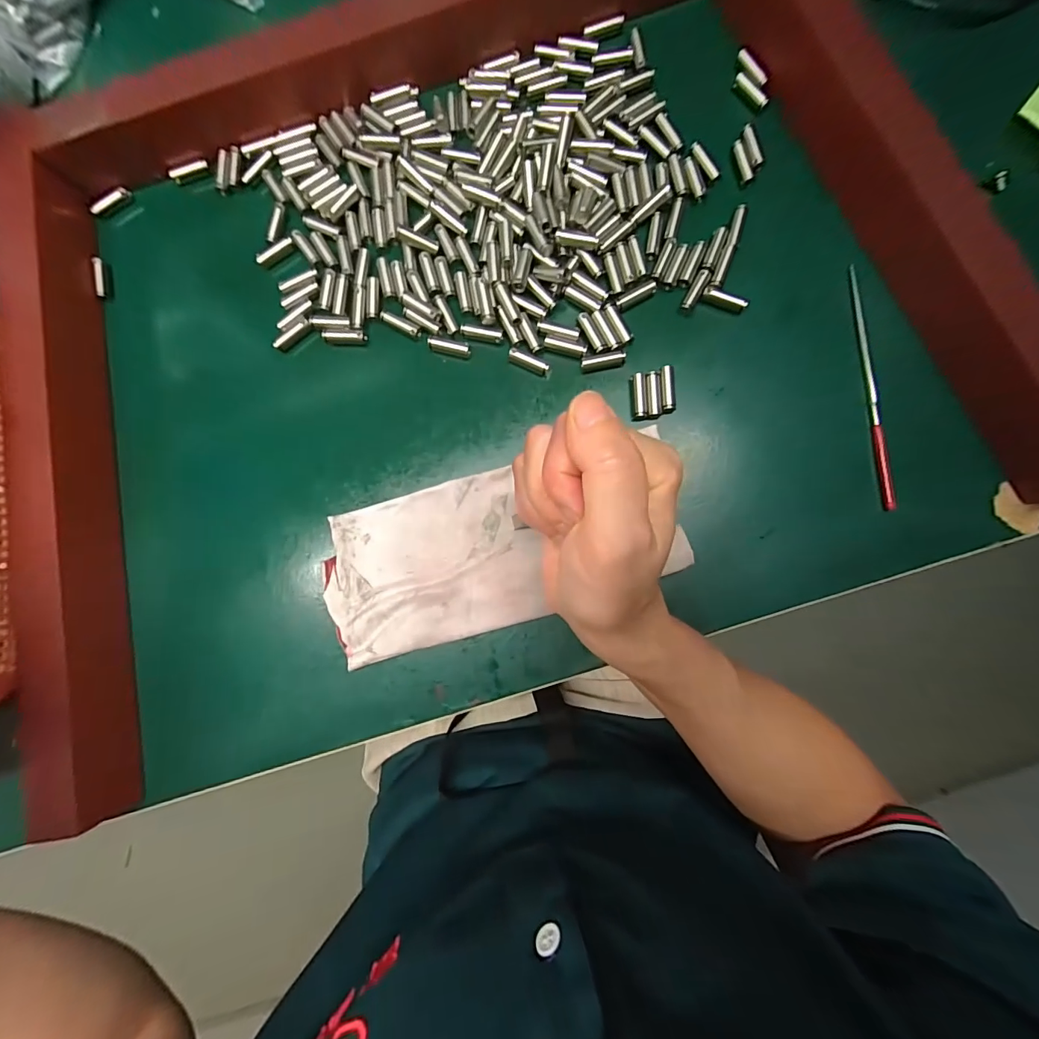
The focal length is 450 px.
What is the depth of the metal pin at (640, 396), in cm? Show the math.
Edge pixels: (637, 372), (641, 420)
Real size ≈ 2.7 cm
Size in the image = √((641 - 637)² + (420 - 372)²) = 48 px
Depth = focal length × real size / size in the image = 450 × 2.7 / 48 = 25.3 cm
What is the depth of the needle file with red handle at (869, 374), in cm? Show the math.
Edge pixels: (850, 265), (889, 512)
Real size ≈ 13.7 cm
Size in the image = √((889 - 850)² + (512 - 265)²) = 250 px
Depth = focal length × real size / size in the image = 450 × 13.7 / 250 = 24.7 cm
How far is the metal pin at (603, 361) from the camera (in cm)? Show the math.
Edge pixels: (580, 366), (626, 357)
Real size ≈ 2.6 cm
Size in the image = √((626 - 580)² + (366 - 357)²) = 47 px
Depth = focal length × real size / size in the image = 450 × 2.6 / 47 = 24.9 cm
